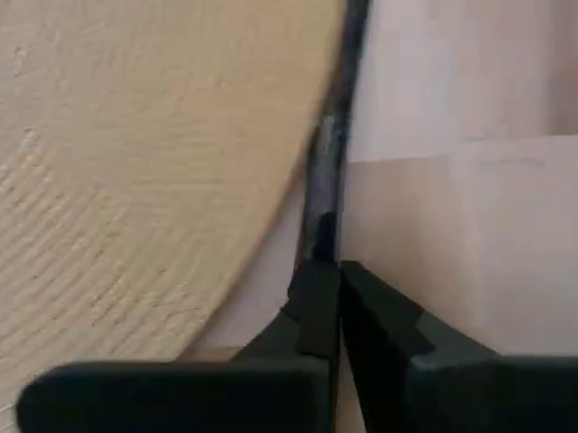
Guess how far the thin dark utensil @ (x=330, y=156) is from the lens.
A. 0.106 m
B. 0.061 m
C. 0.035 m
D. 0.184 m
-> A
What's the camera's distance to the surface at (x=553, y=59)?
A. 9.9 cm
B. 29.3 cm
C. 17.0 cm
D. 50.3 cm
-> A
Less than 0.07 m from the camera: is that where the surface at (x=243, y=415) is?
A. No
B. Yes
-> B
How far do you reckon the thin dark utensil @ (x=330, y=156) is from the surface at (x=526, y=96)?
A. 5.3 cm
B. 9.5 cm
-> A
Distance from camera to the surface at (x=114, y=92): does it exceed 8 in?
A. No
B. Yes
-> A
